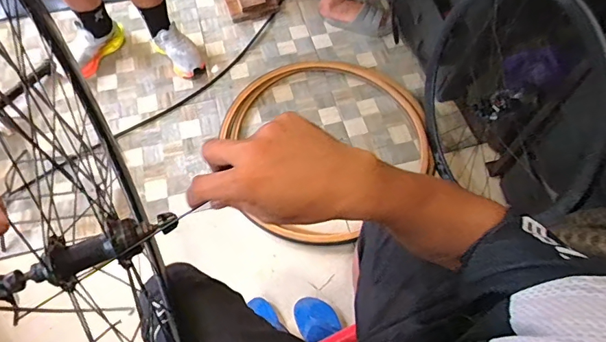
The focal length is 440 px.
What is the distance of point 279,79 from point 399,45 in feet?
1.52

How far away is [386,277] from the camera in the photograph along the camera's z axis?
726 mm

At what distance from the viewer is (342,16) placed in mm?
1588

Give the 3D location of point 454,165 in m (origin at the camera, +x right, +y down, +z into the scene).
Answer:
(0.482, -0.019, 1.405)

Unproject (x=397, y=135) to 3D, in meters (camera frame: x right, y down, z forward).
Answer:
(0.298, -0.115, 1.392)

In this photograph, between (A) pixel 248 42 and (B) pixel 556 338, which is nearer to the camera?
(B) pixel 556 338

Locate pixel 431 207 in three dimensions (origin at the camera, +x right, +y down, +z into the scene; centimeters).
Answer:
(11.4, 3.2, 39.5)

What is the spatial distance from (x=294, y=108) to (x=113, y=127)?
60.3cm

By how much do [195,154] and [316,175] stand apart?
1.09 m

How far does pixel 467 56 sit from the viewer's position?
1.21 m

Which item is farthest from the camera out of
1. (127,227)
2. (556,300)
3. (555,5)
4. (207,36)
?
(207,36)

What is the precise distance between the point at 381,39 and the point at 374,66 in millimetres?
118

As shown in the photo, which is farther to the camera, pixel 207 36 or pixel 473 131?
pixel 207 36

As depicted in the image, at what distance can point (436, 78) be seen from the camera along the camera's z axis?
1388mm

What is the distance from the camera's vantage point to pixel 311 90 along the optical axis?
1.50 metres

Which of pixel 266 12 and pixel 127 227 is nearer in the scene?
pixel 127 227

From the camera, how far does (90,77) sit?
1.46 m

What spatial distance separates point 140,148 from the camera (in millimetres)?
1360

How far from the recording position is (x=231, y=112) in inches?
56.74

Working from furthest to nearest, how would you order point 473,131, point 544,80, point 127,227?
point 473,131, point 544,80, point 127,227

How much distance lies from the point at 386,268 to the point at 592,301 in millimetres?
449

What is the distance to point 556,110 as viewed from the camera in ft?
3.01
